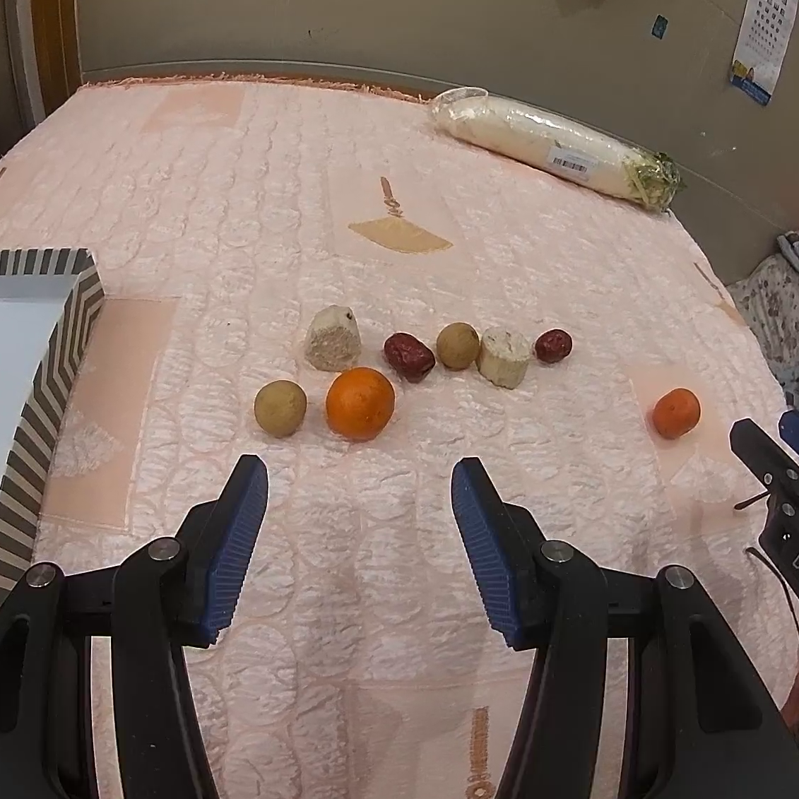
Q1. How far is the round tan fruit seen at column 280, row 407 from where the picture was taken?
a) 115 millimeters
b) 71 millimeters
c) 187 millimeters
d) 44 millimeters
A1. c) 187 millimeters

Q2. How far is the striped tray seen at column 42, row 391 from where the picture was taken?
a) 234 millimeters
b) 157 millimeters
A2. b) 157 millimeters

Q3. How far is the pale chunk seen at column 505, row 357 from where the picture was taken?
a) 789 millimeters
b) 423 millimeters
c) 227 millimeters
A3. c) 227 millimeters

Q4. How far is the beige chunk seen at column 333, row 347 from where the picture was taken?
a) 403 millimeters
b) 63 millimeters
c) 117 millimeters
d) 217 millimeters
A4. d) 217 millimeters

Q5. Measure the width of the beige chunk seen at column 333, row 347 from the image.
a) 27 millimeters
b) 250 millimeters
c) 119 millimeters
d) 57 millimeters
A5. a) 27 millimeters

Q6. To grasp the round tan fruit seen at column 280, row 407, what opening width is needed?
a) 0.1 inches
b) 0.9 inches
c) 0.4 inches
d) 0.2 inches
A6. b) 0.9 inches

